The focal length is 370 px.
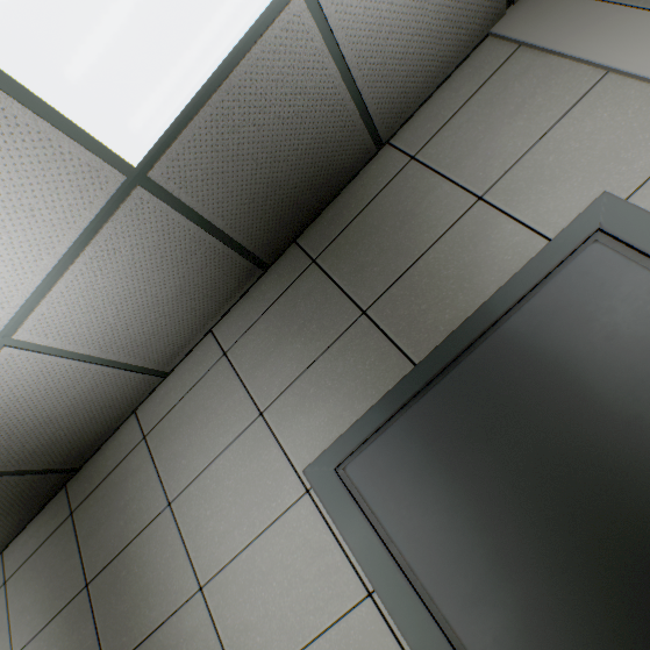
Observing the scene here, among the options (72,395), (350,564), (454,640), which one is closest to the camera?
(454,640)

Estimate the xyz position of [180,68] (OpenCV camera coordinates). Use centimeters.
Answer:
(-55, -97, 135)

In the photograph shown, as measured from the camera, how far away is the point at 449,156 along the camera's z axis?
2.04 m

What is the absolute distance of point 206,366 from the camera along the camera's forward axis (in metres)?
2.39

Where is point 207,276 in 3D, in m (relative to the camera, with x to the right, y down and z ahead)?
(-0.68, -0.29, 2.11)

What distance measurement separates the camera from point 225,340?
239cm

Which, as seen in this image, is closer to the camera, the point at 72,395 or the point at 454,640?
the point at 454,640

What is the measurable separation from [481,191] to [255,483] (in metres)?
1.92

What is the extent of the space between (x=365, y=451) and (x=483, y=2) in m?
2.38

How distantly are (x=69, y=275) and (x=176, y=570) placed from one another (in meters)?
1.69

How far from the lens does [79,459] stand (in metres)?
2.55

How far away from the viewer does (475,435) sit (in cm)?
161

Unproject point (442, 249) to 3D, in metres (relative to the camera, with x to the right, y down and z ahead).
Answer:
(0.59, -0.39, 1.91)

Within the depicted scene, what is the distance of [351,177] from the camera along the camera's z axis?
7.37 ft

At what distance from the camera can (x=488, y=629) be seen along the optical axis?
55.7 inches

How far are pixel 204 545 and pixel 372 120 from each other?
2.52 meters

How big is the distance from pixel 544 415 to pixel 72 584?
9.71ft

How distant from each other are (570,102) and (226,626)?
3.06 meters

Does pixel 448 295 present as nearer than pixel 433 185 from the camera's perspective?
Yes

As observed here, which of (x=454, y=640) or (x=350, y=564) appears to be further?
(x=350, y=564)

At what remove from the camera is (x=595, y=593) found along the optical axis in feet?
4.34

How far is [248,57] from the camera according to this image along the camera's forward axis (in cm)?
147

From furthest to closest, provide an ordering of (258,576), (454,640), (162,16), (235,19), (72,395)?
1. (72,395)
2. (258,576)
3. (454,640)
4. (235,19)
5. (162,16)
